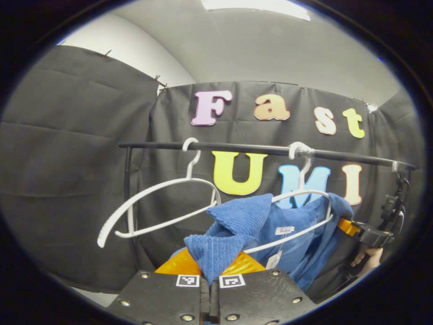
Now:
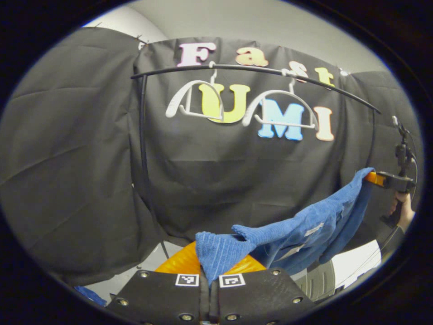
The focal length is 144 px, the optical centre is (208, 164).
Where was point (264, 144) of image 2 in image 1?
hidden
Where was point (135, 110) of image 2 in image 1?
[147, 168]
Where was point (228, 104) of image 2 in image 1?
[242, 172]
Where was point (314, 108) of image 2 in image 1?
[342, 168]
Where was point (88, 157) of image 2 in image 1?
[94, 206]
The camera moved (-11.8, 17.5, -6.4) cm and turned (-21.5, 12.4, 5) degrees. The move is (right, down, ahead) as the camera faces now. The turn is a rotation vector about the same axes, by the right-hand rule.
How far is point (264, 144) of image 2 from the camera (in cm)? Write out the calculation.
Match in image 1: hidden, so can't triangulate
Depth ≈ 89.1 cm
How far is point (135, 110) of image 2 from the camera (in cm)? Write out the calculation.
Match in image 1: (147, 168)
Lens distortion: too large to triangulate
Depth ≈ 87.7 cm
